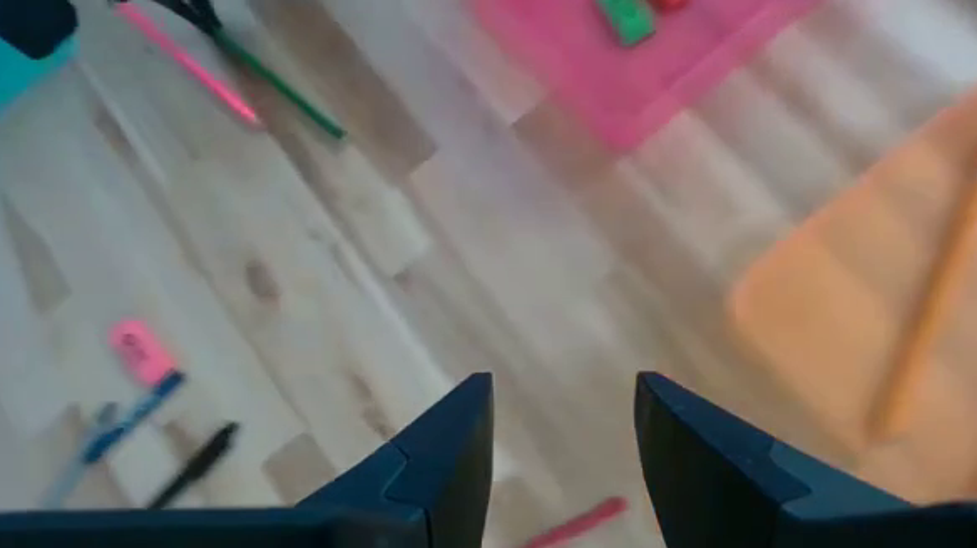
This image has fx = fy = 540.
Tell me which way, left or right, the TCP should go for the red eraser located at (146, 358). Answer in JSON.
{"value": "left"}
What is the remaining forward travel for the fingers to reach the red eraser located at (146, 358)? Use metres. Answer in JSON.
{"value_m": 0.237}
